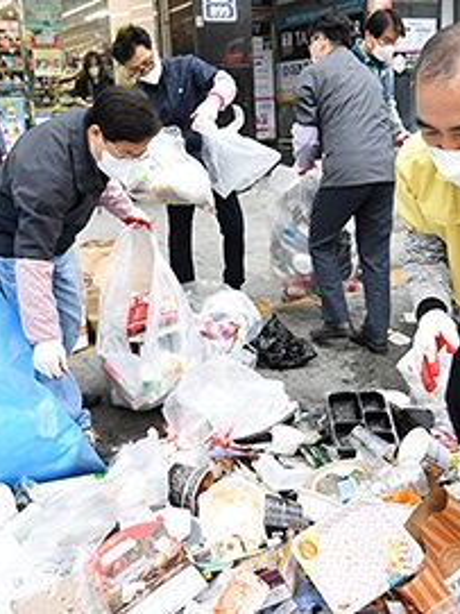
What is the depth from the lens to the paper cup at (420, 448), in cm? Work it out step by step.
Edges: (396, 454), (450, 454)
Real span across the line of sight ≈ 15.2 cm
Span in pixels = 450 - 396 = 54 px
Focal length ≈ 760 px
Depth = focal length · real span / span in pixels = 760 · 15.2 / 54 = 213.9 cm
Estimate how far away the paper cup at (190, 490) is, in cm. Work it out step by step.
Edges: (194, 465), (194, 514)
Real span across the line of sight ≈ 13.3 cm
Span in pixels = 514 - 465 = 49 px
Depth = focal length · real span / span in pixels = 760 · 13.3 / 49 = 206.3 cm
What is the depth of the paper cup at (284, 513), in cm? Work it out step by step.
Edges: (264, 521), (310, 521)
Real span across the line of sight ≈ 11.7 cm
Span in pixels = 310 - 264 = 46 px
Depth = focal length · real span / span in pixels = 760 · 11.7 / 46 = 193.3 cm
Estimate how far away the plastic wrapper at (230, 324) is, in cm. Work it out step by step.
Edges: (205, 298), (250, 343)
Real span across the line of sight ≈ 27.0 cm
Span in pixels = √((250 - 205)² + (343 - 298)²) = 64 px
Depth = focal length · real span / span in pixels = 760 · 27.0 / 64 = 320.6 cm
